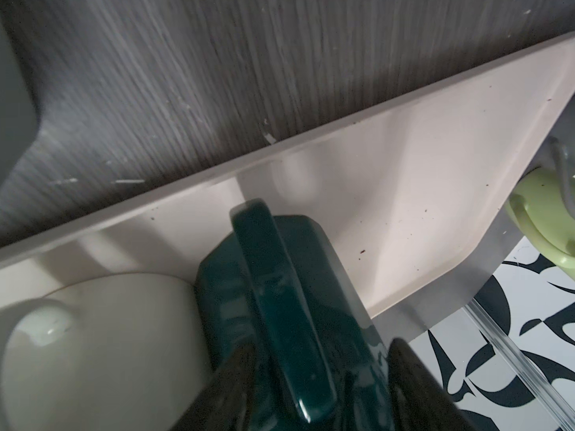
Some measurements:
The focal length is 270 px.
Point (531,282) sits 55.1cm from the camera.
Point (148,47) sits 8.1cm from the camera.
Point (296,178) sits 13.6cm from the camera.
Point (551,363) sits 59.1cm from the camera.
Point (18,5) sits 6.8cm from the camera.
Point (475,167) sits 20.3cm from the camera.
